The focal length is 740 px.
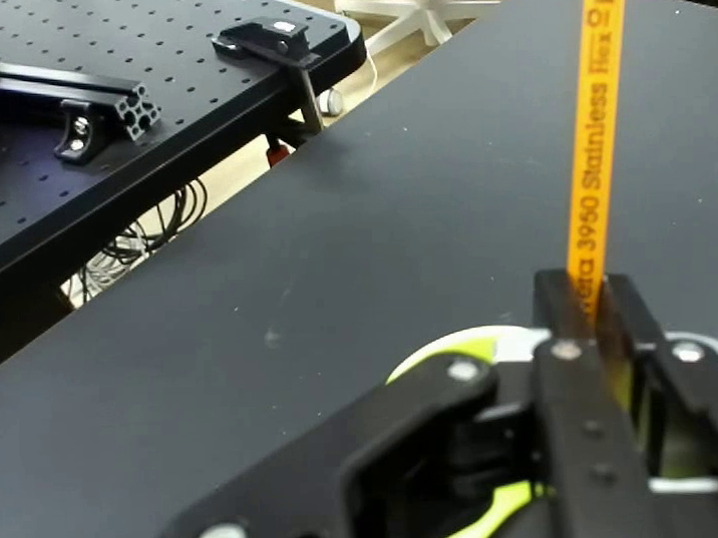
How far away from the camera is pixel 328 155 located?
52.4 cm

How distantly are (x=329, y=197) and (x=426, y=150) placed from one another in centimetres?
7.5

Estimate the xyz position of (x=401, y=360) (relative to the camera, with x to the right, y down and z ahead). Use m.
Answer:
(0.023, 0.047, 0.385)

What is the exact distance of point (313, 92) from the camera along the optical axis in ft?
1.949

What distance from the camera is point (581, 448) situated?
93 mm

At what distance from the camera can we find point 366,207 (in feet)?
1.560

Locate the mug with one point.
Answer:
[472,344]

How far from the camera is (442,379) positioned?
117 millimetres

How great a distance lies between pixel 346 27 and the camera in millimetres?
598

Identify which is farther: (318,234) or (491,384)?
(318,234)

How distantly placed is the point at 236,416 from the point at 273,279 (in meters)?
0.094

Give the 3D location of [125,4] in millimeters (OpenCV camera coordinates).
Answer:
(-214, -247, 709)

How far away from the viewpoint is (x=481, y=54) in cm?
57.7

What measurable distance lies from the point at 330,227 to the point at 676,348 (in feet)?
1.169

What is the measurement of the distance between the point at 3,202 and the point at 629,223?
1.312 ft

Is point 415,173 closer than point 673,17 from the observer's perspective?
Yes

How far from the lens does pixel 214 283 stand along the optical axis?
459mm

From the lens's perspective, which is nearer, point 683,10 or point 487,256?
point 487,256

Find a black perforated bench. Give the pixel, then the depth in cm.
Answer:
(140, 25), 66.9 cm
